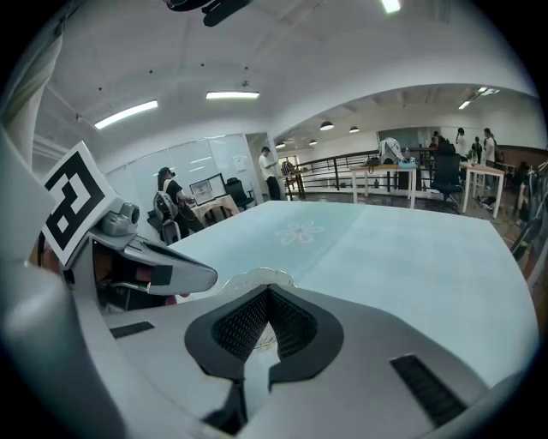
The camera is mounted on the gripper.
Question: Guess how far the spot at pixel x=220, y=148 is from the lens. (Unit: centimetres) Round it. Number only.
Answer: 293

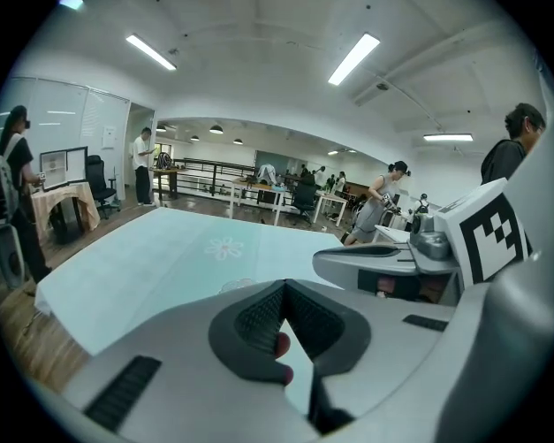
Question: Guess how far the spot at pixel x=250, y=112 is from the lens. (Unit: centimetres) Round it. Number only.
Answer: 243

